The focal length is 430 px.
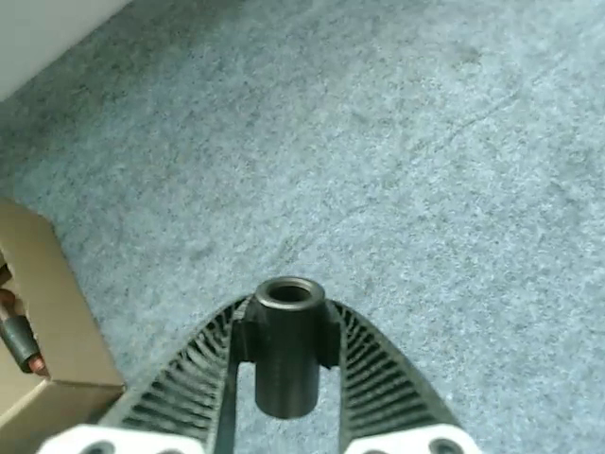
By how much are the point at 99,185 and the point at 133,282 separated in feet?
0.282

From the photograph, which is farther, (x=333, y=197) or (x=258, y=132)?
(x=258, y=132)

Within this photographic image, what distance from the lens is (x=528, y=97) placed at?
234 millimetres

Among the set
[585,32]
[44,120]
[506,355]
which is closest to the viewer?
[506,355]

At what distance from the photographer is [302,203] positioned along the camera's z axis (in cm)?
24.9

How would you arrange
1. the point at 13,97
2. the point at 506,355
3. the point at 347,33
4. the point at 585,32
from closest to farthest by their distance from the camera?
1. the point at 506,355
2. the point at 585,32
3. the point at 347,33
4. the point at 13,97

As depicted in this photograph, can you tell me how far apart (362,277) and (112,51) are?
29.6 cm

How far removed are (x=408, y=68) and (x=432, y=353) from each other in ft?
0.559

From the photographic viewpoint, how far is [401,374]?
9.3 cm

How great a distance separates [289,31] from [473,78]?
136mm

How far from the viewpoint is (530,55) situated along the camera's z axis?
0.244 metres

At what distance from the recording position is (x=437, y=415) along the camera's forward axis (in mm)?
81

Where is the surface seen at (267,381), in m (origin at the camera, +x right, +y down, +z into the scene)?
(-0.012, 0.041, 0.114)

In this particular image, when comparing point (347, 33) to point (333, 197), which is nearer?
point (333, 197)

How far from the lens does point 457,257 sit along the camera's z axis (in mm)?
211

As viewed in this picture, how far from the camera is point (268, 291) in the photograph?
0.382 feet

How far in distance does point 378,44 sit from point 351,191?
0.352ft

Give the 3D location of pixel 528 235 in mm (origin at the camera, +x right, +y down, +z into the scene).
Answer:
(104, 4, 206)

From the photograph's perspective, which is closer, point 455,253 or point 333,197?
point 455,253

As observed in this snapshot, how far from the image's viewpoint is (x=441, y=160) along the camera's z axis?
234 millimetres

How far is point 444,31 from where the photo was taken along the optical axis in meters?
0.268

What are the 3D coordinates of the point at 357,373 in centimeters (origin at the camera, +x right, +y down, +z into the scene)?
(1.0, 3.2, 9.4)

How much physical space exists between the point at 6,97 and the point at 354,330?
418 mm
